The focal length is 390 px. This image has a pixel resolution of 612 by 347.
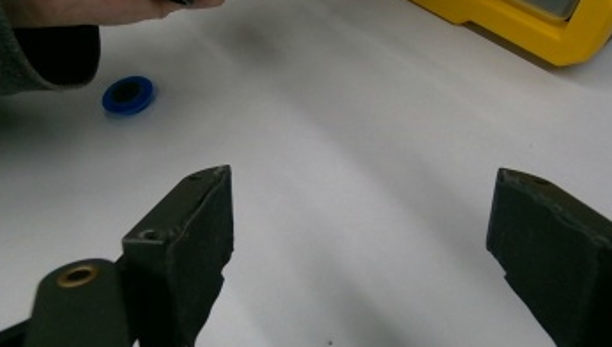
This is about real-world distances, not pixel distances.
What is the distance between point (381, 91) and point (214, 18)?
134mm

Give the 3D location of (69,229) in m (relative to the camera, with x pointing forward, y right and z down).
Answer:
(0.190, -0.113, 0.027)

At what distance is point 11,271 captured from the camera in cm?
18.2

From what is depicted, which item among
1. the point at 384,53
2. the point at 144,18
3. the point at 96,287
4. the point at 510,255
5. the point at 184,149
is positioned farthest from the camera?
the point at 384,53

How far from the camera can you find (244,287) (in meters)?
0.16

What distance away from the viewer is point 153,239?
6.6cm

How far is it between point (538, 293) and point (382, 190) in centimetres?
10.3

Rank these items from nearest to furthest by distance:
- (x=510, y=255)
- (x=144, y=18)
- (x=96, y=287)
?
(x=96, y=287), (x=510, y=255), (x=144, y=18)

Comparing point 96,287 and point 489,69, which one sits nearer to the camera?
point 96,287

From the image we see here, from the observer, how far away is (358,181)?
0.606ft

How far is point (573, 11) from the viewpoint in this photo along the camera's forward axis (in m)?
0.19

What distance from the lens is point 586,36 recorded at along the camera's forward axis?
18.1cm

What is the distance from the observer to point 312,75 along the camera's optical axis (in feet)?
0.74

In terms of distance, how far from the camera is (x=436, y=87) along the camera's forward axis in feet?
0.69

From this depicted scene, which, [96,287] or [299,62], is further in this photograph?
[299,62]

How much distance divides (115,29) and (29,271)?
0.574 ft

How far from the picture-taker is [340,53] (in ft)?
0.77

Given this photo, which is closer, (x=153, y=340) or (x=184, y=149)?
(x=153, y=340)

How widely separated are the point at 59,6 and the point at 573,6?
9.40 inches

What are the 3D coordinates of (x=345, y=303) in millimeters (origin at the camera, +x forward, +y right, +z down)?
(156, 16, 52)

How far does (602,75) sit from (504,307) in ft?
0.49

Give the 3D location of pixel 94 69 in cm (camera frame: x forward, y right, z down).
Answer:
(20.3, -11.0, -5.4)

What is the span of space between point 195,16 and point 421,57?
6.33 inches
